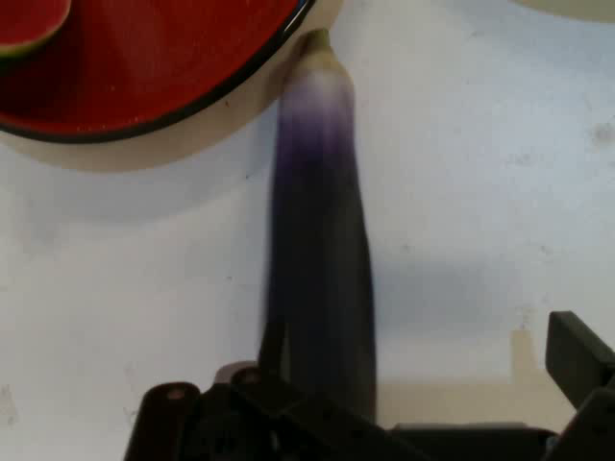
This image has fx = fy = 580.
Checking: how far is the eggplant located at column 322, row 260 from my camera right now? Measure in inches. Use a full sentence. The eggplant located at column 322, row 260 is at a depth of 9.7 inches.
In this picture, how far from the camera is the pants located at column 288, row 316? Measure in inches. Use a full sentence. This photo doesn't show any pants.
